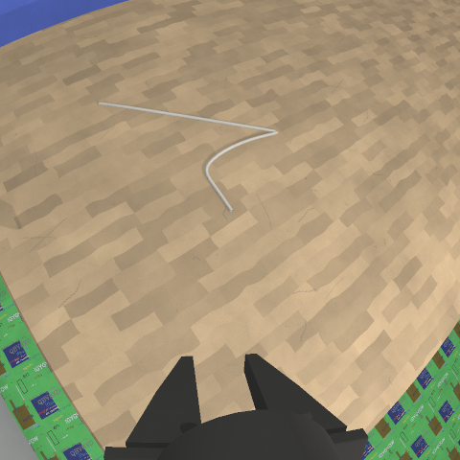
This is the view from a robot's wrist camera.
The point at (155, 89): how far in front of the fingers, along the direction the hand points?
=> 24.9cm
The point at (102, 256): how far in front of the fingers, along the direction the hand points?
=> 13.6cm
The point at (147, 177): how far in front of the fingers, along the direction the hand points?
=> 18.2cm
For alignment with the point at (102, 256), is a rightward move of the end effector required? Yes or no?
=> no
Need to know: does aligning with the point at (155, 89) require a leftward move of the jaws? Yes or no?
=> yes
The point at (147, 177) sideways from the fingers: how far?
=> left: 4.2cm
